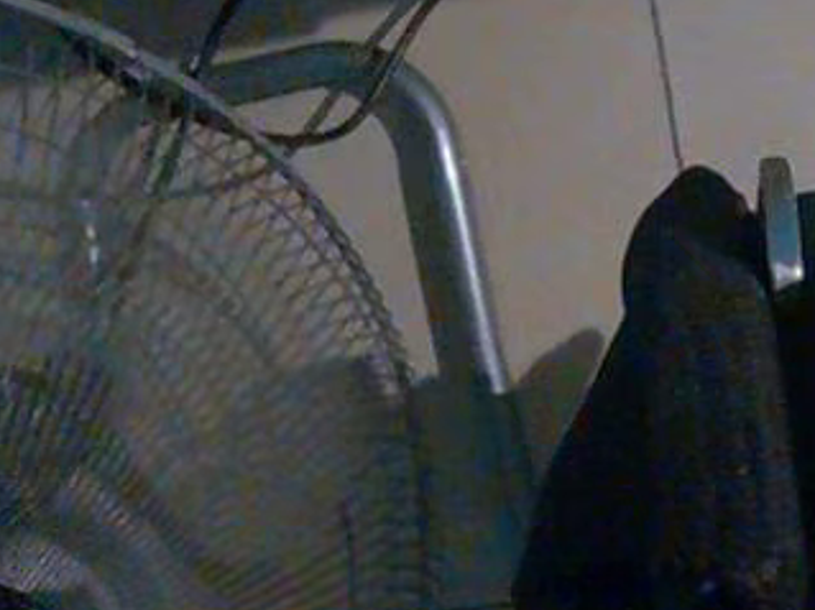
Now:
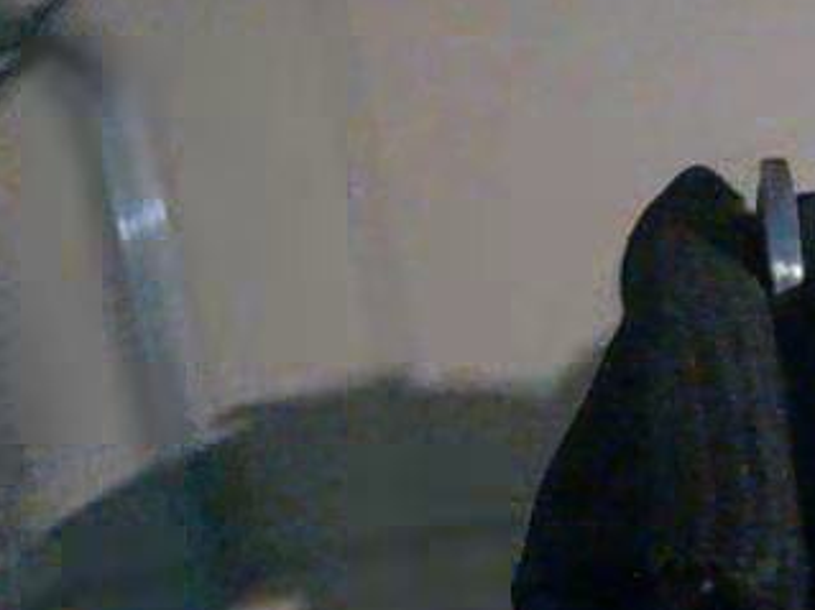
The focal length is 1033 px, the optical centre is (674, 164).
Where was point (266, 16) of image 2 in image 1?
[622, 54]
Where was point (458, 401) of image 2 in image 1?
hidden
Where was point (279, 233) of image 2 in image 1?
hidden
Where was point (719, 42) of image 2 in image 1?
out of view
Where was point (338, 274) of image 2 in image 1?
hidden
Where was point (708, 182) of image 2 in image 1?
on the gripper
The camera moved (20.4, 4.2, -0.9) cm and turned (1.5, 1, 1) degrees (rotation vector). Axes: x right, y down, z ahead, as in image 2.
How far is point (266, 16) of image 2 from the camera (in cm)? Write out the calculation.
Same point in image 1: (622, 54)
Lens distortion: small
Without the rotation = (622, 54) rotated by (-1.5, -1, -1) degrees = (602, 82)
Shift in x = 602 - 266 = 336 px
Pixels from centre = 602 - 674 = -72 px
Depth = (focal length · move right - pixels from centre · move ahead) / shift = (1033 · 20.4 - (-72) · (-0.9)) / 336 = (21073.2 - 64.8) / 336 = 21008.4 / 336 = 62.5 cm
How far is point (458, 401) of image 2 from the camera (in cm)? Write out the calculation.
Same point in image 1: hidden, so can't triangulate
Depth by eye ≈ 62.9 cm
